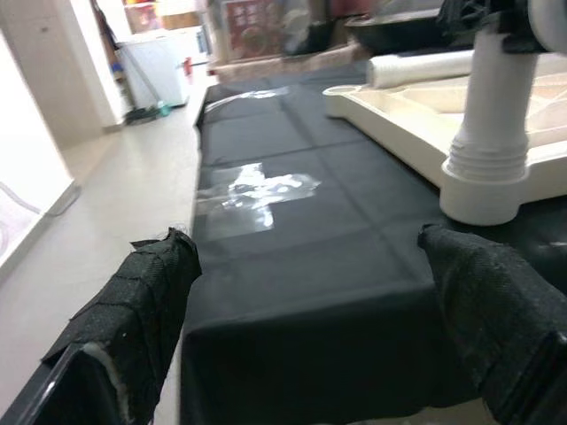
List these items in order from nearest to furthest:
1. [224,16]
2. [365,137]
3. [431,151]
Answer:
[431,151] < [365,137] < [224,16]

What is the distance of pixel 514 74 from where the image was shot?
0.208 meters

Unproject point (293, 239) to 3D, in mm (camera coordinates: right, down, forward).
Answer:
(7, 18, 282)

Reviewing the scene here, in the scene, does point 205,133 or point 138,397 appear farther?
point 205,133

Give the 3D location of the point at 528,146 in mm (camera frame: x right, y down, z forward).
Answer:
(160, -47, 234)

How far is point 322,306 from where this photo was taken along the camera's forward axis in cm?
21.8

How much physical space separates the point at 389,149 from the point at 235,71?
96.8 centimetres

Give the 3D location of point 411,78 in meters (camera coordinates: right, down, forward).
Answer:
(0.183, -0.200, 0.514)

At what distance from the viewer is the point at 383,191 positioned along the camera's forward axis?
1.086ft

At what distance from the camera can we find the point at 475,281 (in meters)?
0.077

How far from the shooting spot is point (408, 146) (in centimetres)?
35.0

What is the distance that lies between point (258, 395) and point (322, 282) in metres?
0.078

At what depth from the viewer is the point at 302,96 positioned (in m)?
0.677

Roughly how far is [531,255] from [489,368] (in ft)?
0.649

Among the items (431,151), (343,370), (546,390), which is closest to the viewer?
(546,390)

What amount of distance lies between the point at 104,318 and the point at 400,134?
35.1cm

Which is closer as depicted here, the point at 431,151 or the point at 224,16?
the point at 431,151

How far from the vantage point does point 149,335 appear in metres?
0.072

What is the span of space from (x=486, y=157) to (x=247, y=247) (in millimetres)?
179

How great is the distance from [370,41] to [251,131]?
2.247ft

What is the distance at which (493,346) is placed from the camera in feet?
0.233

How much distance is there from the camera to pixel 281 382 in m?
0.212

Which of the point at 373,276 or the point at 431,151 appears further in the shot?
the point at 431,151
